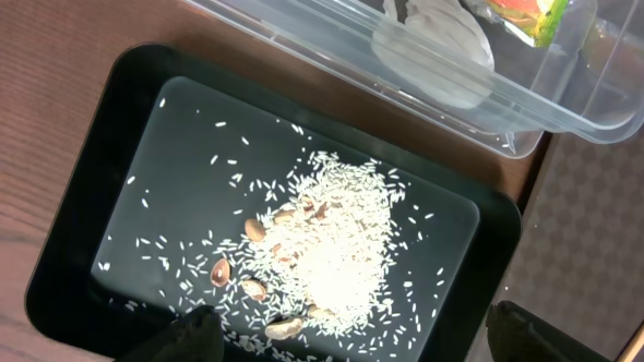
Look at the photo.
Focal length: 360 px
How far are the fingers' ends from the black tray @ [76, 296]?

My estimate: 0.237 m.

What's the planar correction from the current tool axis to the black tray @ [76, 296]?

Move the gripper 0.187 m to the left and 0.094 m down.

